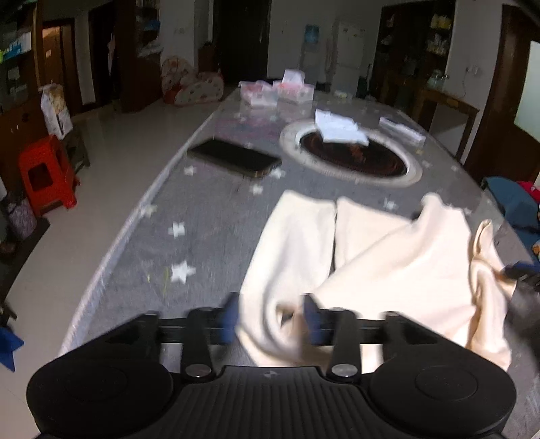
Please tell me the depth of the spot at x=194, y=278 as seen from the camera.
236 mm
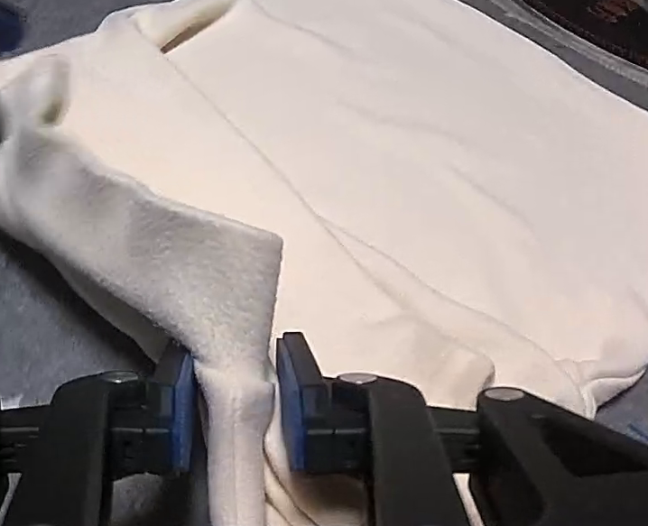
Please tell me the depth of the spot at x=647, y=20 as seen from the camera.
462 mm
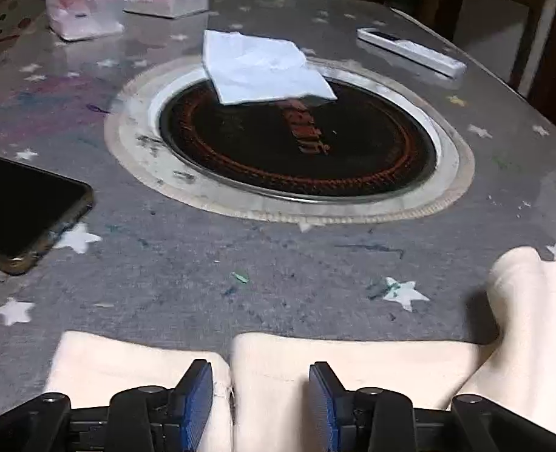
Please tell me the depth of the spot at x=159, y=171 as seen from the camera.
296 mm
